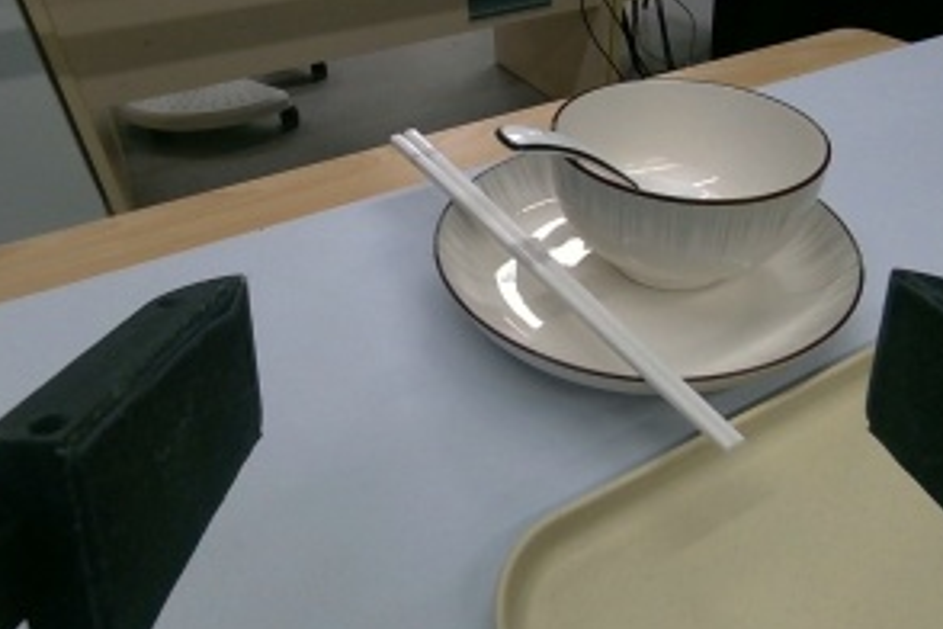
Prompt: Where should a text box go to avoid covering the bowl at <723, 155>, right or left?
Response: Left.

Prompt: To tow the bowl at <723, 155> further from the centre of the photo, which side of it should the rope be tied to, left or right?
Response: Right.

